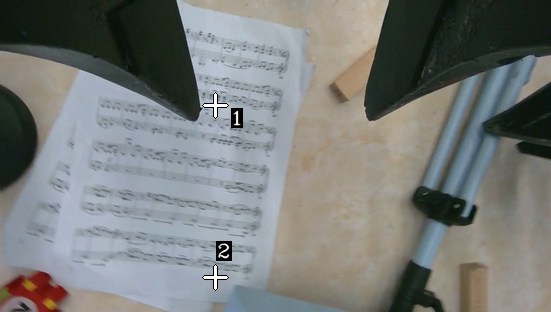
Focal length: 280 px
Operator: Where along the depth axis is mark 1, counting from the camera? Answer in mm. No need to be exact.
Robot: approx. 288 mm
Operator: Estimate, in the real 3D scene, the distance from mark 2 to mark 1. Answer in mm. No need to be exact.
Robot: approx. 179 mm
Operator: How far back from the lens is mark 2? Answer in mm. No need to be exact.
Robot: approx. 294 mm
